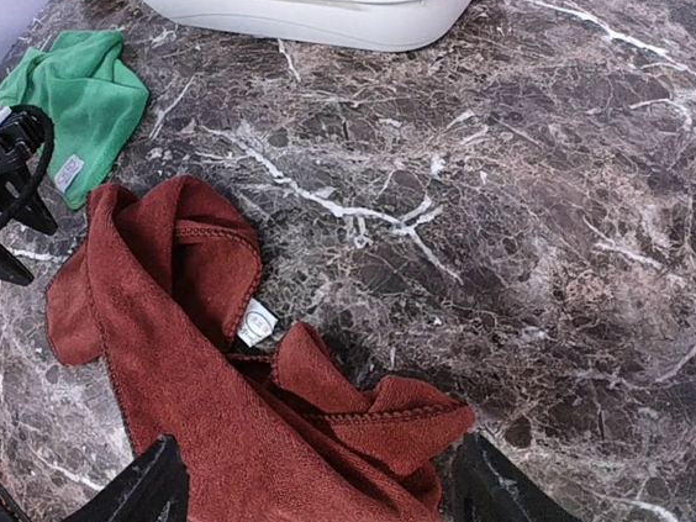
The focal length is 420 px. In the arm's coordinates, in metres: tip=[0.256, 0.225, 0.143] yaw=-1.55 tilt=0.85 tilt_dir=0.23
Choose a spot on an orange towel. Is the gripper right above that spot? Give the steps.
Orange towel: at (295, 454)
Where the gripper would land: (368, 435)
Error right in the picture ≈ -0.031 m
Error up in the picture ≈ -0.008 m
Picture right, in the arm's axes = (cos(yaw), sin(yaw)) = (cos(-1.55), sin(-1.55)) = (0.021, -1.000)
Picture up, in the arm's axes = (-sin(yaw), cos(yaw)) = (1.000, 0.021)
Move = error right × picture right + error up × picture up = -0.031 × (0.021, -1.000) + (-0.008) × (1.000, 0.021) = (-0.009, 0.031) m
Target = tip + move = (0.256, 0.225) + (-0.009, 0.031) = (0.247, 0.256) m
Length of the move = √((-0.009)² + 0.031²) = 0.032 m
Lined up (within 0.02 m)? 0.032 ≥ 0.02, so no
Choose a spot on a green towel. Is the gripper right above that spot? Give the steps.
Green towel: at (91, 96)
Where the gripper would land: (368, 435)
Error right in the picture ≈ -0.252 m
Error up in the picture ≈ 0.279 m
Picture right, in the arm's axes = (cos(yaw), sin(yaw)) = (cos(-1.55), sin(-1.55)) = (0.021, -1.000)
Picture up, in the arm's axes = (-sin(yaw), cos(yaw)) = (1.000, 0.021)
Move = error right × picture right + error up × picture up = -0.252 × (0.021, -1.000) + 0.279 × (1.000, 0.021) = (0.274, 0.258) m
Target = tip + move = (0.256, 0.225) + (0.274, 0.258) = (0.530, 0.483) m
Length of the move = √(0.274² + 0.258²) = 0.376 m
Lined up (within 0.02 m)? 0.376 ≥ 0.02, so no
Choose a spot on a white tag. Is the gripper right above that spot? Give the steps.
White tag: at (259, 321)
Where the gripper would land: (368, 435)
Error right in the picture ≈ -0.069 m
Error up in the picture ≈ 0.065 m
Picture right, in the arm's axes = (cos(yaw), sin(yaw)) = (cos(-1.55), sin(-1.55)) = (0.021, -1.000)
Picture up, in the arm's axes = (-sin(yaw), cos(yaw)) = (1.000, 0.021)
Move = error right × picture right + error up × picture up = -0.069 × (0.021, -1.000) + 0.065 × (1.000, 0.021) = (0.064, 0.070) m
Target = tip + move = (0.256, 0.225) + (0.064, 0.070) = (0.320, 0.295) m
Length of the move = √(0.064² + 0.070²) = 0.095 m
Lined up (within 0.02 m)? 0.095 ≥ 0.02, so no
